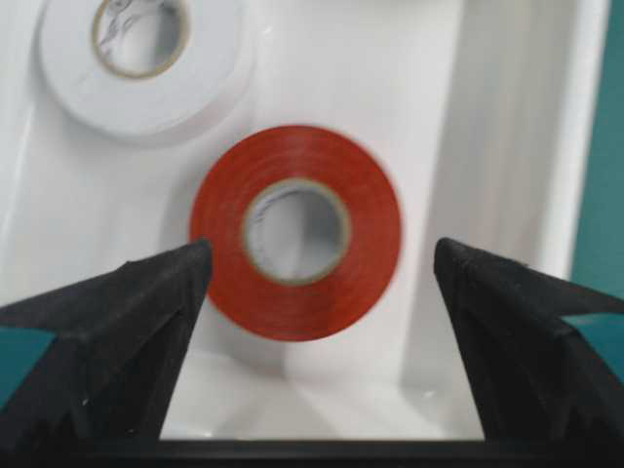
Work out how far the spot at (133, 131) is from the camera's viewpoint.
21.8 centimetres.
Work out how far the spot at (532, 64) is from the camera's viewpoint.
21.4 centimetres.
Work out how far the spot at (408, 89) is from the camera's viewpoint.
23.0 centimetres.
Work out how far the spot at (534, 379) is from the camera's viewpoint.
10.3 centimetres.
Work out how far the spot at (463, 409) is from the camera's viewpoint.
21.4 centimetres.
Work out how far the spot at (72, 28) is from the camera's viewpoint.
22.3 centimetres.
